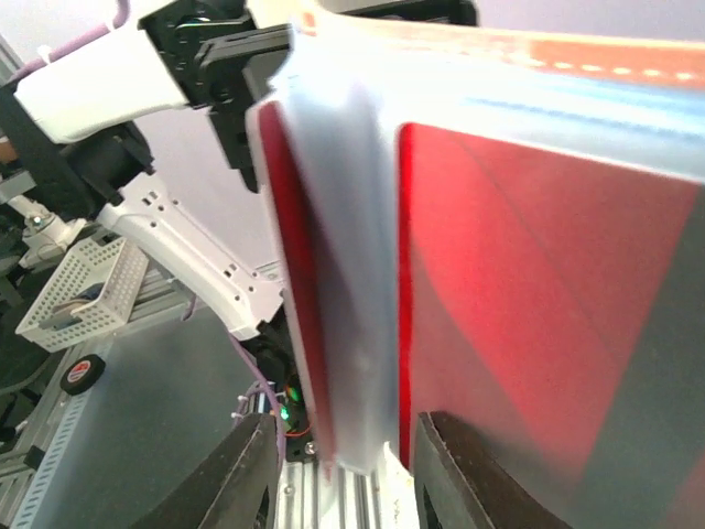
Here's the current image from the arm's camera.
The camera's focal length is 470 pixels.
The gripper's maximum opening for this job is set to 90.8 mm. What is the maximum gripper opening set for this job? The maximum gripper opening is set to 90.8 mm.
Given the red card at (534, 320) and pixel (183, 127), return the one closer to the camera. The red card at (534, 320) is in front.
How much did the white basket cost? Can't tell from the photo.
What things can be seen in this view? Gripper fingers, clear plastic with red panels, white and black robot arm, white basket, grey mat, purple cable, metal rails
For the log: distance between pixel (96, 363) and the red card at (534, 320)? About 35 inches.
Please report the distance between the lens and the pale sleeve at (340, 320). That's 4 inches.
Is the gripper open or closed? The gripper is open, with a gap between its two fingers.
